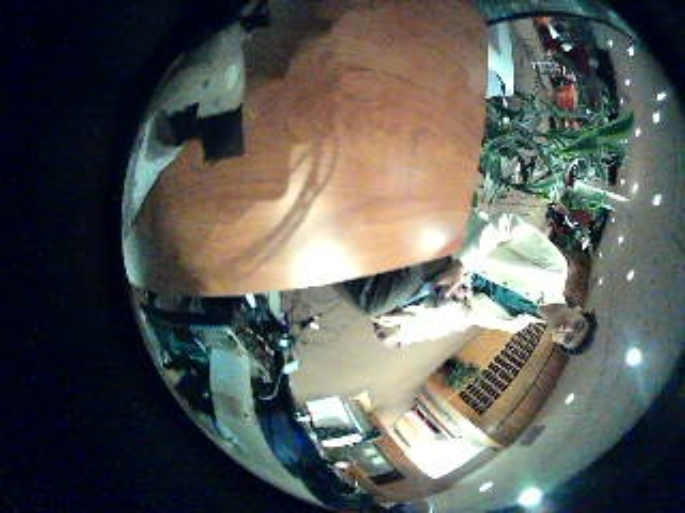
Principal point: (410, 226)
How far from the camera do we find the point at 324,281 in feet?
0.617

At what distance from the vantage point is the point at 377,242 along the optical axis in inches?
8.57

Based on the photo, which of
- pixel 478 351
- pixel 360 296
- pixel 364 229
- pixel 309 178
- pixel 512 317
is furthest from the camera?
pixel 478 351

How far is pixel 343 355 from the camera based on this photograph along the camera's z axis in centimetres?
127.0

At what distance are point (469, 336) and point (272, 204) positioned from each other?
4.712 m

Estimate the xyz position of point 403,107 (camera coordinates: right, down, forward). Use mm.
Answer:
(-9, -148, 174)

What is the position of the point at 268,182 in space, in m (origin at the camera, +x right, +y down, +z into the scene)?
(-0.140, -0.042, 0.122)

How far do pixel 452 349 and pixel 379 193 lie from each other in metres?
4.265

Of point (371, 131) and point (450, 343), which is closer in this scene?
point (371, 131)

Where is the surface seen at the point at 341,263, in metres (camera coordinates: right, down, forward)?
(-0.090, 0.050, 0.195)

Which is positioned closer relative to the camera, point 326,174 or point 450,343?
point 326,174

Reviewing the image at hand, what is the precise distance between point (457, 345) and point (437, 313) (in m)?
3.637

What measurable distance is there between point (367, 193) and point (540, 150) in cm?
60.1

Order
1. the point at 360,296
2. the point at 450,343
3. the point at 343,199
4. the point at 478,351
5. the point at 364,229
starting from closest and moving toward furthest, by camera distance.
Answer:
the point at 343,199
the point at 364,229
the point at 360,296
the point at 450,343
the point at 478,351

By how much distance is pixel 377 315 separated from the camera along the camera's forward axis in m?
0.526

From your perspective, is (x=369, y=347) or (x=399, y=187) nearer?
(x=399, y=187)

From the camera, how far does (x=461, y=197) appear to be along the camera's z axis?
0.948ft

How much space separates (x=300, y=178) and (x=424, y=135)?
165 millimetres

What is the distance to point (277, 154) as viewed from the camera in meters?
0.118

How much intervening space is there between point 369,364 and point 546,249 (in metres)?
2.189

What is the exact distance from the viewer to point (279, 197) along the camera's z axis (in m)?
0.132

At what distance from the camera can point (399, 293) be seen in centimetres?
53.2

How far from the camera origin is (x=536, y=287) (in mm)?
510
